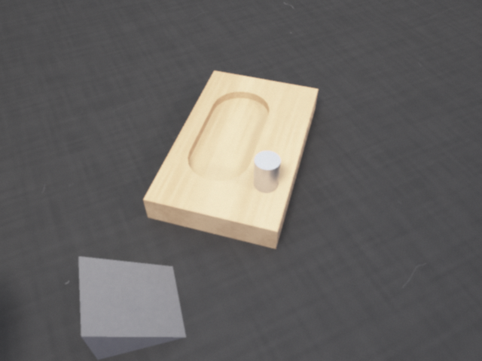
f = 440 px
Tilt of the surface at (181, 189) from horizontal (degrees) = 0
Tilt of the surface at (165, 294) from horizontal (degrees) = 34
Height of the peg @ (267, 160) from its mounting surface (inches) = 0.9
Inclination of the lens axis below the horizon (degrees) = 49
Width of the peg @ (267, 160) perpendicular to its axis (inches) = 0.6
